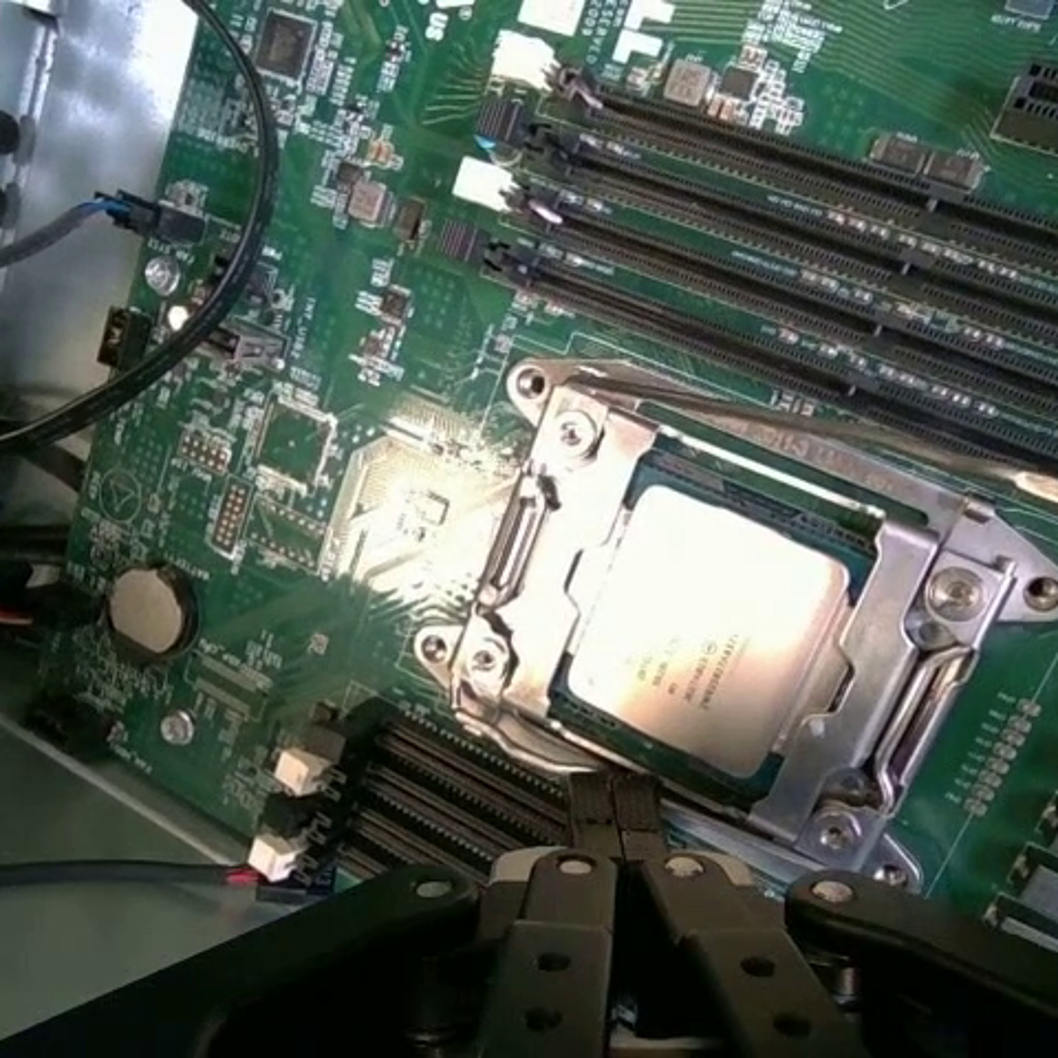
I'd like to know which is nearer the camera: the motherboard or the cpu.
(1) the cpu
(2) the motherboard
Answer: 1
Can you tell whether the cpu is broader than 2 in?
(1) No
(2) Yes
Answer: 1
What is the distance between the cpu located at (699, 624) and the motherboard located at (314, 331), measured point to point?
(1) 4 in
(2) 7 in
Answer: 1
